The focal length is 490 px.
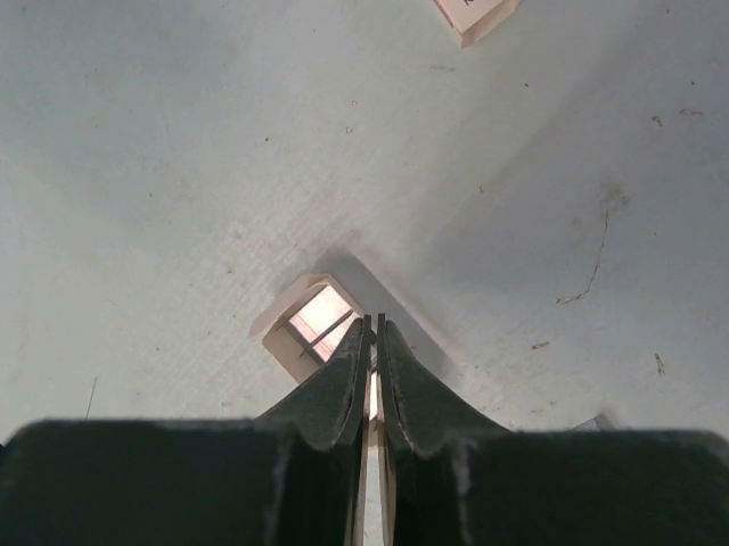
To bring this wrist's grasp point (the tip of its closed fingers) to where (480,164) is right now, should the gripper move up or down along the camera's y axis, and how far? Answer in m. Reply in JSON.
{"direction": "up", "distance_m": 0.050}

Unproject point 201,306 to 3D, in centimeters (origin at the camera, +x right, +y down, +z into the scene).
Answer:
(-6.2, 1.3, 18.9)

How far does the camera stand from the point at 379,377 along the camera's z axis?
9.8 centimetres

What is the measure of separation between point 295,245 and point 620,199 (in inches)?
4.13

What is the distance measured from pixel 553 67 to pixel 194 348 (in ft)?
0.527

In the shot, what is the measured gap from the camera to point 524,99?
14.2cm

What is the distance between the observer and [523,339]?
162 mm

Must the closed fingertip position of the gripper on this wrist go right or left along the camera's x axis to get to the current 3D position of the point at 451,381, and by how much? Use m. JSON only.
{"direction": "right", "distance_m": 0.028}

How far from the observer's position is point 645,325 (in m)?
0.151

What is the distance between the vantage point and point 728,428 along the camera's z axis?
154 millimetres

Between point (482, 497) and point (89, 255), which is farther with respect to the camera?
point (89, 255)

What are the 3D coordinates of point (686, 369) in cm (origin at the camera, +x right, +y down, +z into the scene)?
(10.2, 3.1, 15.2)

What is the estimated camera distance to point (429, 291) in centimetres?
16.5

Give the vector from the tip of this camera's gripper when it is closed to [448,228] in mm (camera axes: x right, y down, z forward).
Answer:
(25, -31, 9)

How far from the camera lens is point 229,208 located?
0.175 m

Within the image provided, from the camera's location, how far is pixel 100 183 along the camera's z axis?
0.606ft

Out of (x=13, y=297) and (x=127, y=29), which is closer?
(x=127, y=29)

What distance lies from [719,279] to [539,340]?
5.5cm

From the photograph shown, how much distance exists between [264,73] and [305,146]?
0.086 feet

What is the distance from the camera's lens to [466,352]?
0.168m

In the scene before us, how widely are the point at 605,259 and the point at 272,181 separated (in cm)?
11.0

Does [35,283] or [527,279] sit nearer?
[527,279]

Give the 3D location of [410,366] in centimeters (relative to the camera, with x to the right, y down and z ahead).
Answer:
(1.0, 1.9, 10.2)

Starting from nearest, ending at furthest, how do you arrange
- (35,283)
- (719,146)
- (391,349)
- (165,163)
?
(391,349) < (719,146) < (165,163) < (35,283)

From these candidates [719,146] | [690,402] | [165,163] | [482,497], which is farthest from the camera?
[165,163]

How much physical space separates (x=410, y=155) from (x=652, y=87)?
0.231 feet

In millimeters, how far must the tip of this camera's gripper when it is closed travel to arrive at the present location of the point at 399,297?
23
